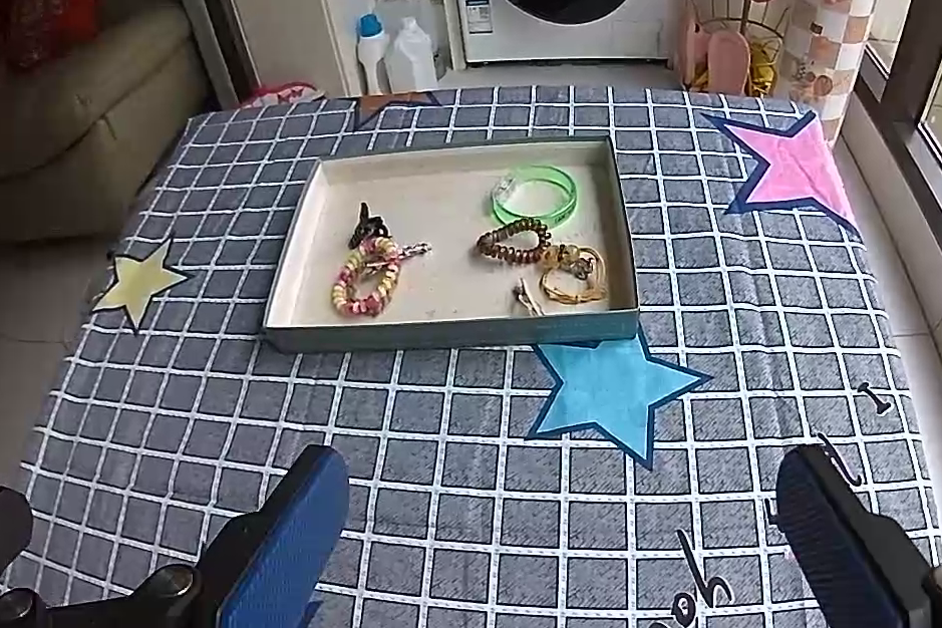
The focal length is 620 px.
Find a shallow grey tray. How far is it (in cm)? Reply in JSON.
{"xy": [455, 299], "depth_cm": 49.2}
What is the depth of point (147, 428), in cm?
41.9
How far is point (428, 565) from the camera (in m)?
0.36
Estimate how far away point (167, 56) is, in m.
1.21
